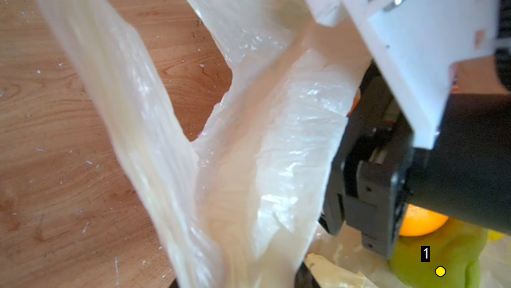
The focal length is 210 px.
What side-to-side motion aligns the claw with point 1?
For point 1: 160 millimeters to the right.
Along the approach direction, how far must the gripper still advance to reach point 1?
Close to 44 millimeters.
